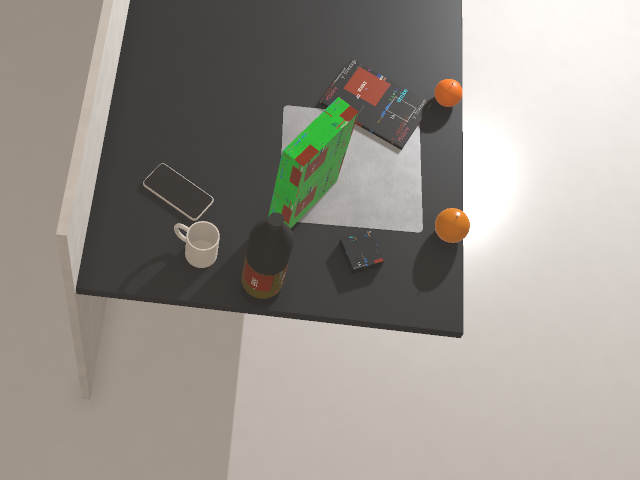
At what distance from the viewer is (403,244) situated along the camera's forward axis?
2359 mm

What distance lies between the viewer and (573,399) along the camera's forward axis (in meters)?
3.004

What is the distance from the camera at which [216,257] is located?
2.267 meters

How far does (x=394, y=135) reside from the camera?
8.134 feet

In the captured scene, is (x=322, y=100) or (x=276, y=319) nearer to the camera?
(x=322, y=100)

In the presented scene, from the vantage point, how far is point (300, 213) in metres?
2.316

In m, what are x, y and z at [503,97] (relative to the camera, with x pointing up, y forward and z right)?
(0.473, 3.468, 0.609)

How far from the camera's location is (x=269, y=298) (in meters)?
2.210

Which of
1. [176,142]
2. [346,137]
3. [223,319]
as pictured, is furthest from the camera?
[223,319]

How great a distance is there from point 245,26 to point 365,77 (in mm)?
323

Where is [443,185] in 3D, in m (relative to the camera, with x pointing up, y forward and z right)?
(0.128, 2.447, 0.289)

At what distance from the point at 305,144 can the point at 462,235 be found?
1.493ft

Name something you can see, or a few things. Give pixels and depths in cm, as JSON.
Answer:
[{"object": "mug", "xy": [200, 243], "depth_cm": 228.0}, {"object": "phone", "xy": [178, 192], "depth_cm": 232.5}]

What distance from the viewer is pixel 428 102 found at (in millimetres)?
2539

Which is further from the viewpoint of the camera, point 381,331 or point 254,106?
point 381,331

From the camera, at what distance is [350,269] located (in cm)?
230.1

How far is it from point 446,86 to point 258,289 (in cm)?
72.3

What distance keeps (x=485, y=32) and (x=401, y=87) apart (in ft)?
3.784
